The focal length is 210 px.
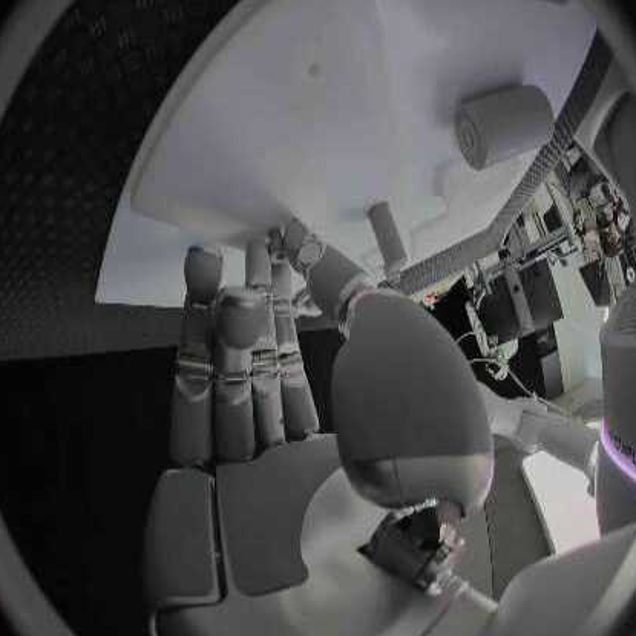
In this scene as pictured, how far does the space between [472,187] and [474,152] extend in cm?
9.1

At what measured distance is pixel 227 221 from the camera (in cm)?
9.6

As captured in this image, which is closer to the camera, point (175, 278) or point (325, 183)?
point (325, 183)

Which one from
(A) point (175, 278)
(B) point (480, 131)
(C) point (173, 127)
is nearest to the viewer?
(C) point (173, 127)

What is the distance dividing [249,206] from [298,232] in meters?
0.028

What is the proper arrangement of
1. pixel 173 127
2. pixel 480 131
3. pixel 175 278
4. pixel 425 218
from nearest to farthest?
pixel 173 127, pixel 480 131, pixel 175 278, pixel 425 218

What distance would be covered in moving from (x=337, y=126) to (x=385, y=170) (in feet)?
0.152

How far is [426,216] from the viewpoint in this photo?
0.615ft

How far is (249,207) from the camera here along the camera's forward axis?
0.094 m

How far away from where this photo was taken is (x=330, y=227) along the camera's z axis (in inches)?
5.42

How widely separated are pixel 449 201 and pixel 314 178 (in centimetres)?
14.7

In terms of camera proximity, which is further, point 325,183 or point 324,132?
point 325,183

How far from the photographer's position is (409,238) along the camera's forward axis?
22.6cm

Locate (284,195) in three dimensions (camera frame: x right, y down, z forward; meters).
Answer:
(-0.017, -0.050, 0.096)

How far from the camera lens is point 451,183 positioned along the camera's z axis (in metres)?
0.138

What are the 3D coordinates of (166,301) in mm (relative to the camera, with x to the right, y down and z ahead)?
(-142, -13, 160)

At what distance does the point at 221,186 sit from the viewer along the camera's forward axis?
7.6cm

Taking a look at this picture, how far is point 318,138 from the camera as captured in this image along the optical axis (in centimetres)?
7.2

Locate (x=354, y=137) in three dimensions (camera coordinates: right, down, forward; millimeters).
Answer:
(16, -65, 77)

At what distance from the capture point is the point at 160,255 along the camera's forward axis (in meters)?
0.109

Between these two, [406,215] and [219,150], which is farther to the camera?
[406,215]

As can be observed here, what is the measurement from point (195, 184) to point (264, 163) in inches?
1.18

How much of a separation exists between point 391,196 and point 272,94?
0.335 feet
